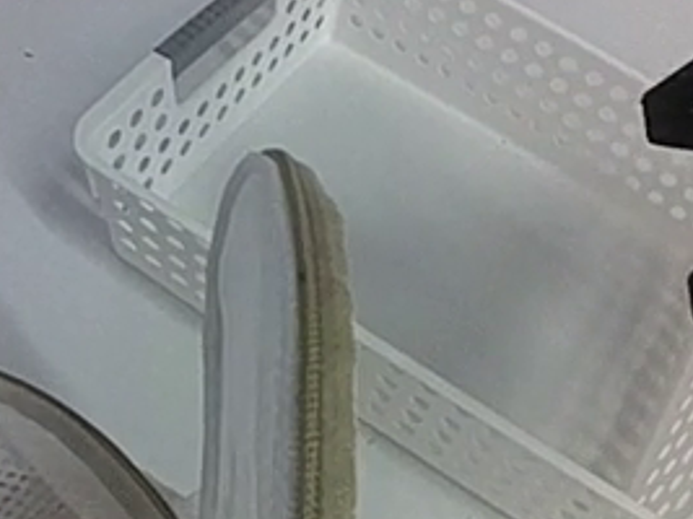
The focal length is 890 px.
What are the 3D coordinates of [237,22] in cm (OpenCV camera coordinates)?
(-5.1, -11.2, 40.7)

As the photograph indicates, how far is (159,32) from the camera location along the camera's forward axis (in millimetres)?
498

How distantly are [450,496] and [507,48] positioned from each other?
22.9cm

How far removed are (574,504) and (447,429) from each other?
5.8cm

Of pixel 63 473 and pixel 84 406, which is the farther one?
pixel 84 406

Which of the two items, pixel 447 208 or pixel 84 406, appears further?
pixel 447 208

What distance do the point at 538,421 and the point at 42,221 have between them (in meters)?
0.256

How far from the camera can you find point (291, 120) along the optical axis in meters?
0.472

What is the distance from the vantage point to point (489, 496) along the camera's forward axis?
36.7 cm

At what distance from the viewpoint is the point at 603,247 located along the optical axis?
458 mm

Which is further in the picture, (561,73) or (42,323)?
(561,73)

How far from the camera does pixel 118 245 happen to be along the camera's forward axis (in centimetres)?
40.4

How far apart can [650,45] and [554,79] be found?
0.512 ft

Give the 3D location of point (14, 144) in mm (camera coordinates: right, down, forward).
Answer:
(-174, -62, 442)

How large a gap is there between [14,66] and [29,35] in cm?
2.6

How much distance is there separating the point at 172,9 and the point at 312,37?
91 mm

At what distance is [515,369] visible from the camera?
41.1cm

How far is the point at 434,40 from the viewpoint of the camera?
0.472 metres

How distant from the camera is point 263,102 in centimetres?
47.6

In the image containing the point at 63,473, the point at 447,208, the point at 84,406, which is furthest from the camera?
the point at 447,208

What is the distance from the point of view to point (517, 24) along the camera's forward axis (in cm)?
43.5

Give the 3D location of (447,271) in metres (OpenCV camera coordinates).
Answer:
(0.050, 0.006, 0.436)

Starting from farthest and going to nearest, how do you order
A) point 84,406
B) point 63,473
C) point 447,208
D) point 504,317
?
point 447,208 → point 504,317 → point 84,406 → point 63,473
